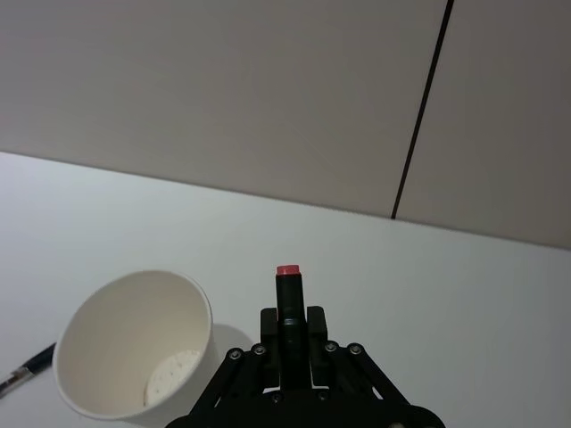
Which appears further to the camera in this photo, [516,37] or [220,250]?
[220,250]

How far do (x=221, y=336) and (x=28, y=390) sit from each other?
6.47 inches

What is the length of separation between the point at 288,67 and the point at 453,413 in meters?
0.314

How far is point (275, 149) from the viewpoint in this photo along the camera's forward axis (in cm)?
37.2

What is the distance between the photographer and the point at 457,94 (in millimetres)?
278

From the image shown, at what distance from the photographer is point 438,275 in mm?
353

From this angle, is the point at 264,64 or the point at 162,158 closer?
the point at 264,64

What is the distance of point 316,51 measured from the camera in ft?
0.932

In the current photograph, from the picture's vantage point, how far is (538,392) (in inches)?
11.14

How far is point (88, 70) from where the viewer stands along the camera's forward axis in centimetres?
36.0

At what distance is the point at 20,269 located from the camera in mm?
373

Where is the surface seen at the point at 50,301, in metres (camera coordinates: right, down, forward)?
(-0.232, 0.087, 0.348)

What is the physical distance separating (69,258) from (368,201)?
33.4cm

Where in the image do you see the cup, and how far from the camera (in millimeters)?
[133, 356], 248 millimeters

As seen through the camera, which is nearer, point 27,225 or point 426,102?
point 426,102

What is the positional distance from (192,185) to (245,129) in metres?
0.125

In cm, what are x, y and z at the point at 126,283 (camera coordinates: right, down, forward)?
(-10.0, 4.4, 22.3)

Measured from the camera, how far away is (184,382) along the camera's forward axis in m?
0.180
